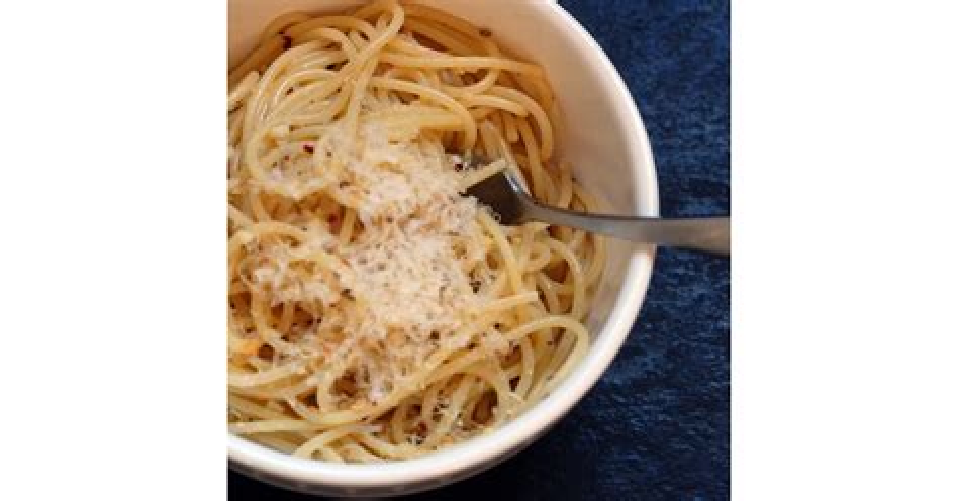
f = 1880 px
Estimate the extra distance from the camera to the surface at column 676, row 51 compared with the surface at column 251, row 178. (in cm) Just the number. 10.2
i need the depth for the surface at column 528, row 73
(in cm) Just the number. 56.6
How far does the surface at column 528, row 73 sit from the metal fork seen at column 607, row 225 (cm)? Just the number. 6.4
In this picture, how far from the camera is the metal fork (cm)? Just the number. 52.8
